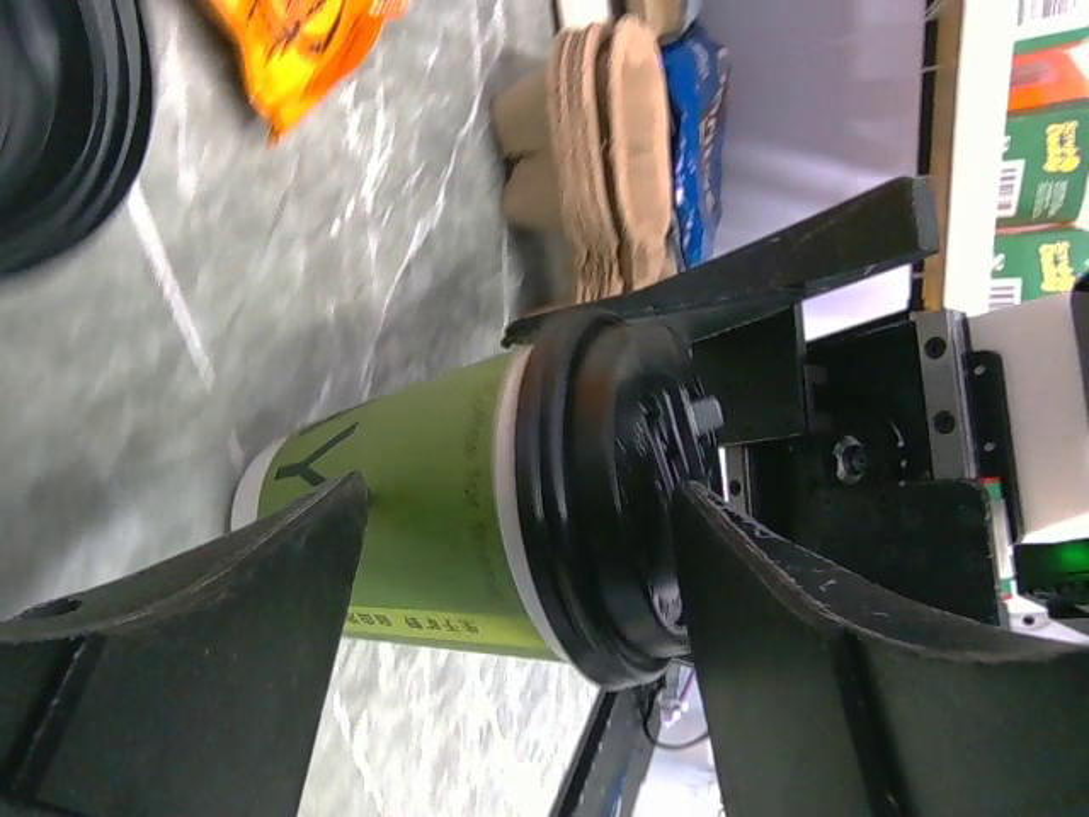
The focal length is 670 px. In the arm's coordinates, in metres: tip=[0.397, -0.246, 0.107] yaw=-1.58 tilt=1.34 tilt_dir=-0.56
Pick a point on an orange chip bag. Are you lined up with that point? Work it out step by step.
Orange chip bag: at (300, 46)
Spot straight below the gripper: (515, 491)
Gap right in the picture ≈ -0.004 m
Gap up in the picture ≈ 0.123 m
Picture right, in the arm's axes = (cos(yaw), sin(yaw)) = (cos(-1.58), sin(-1.58)) = (-0.009, -1.000)
Picture up, in the arm's axes = (-sin(yaw), cos(yaw)) = (1.000, -0.009)
Move = gap right × picture right + gap up × picture up = -0.004 × (-0.009, -1.000) + 0.123 × (1.000, -0.009) = (0.123, 0.003) m
Target = tip + move = (0.397, -0.246) + (0.123, 0.003) = (0.520, -0.243) m
Length of the move = √(0.123² + 0.003²) = 0.123 m
Lined up (within 0.02 m)? 0.123 ≥ 0.02, so no
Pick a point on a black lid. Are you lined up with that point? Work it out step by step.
Black lid: at (618, 421)
Spot straight below the gripper: (515, 491)
Gap right in the picture ≈ -0.008 m, ignoring height (the point only appears right of the landing spot because of the viewpoint)
Gap up in the picture ≈ 0.014 m
Picture right, in the arm's axes = (cos(yaw), sin(yaw)) = (cos(-1.58), sin(-1.58)) = (-0.009, -1.000)
Picture up, in the arm's axes = (-sin(yaw), cos(yaw)) = (1.000, -0.009)
Move = gap right × picture right + gap up × picture up = -0.008 × (-0.009, -1.000) + 0.014 × (1.000, -0.009) = (0.014, 0.008) m
Target = tip + move = (0.397, -0.246) + (0.014, 0.008) = (0.411, -0.238) m
Length of the move = √(0.014² + 0.008²) = 0.016 m
Lined up (within 0.02 m)? 0.016 < 0.02, so yes
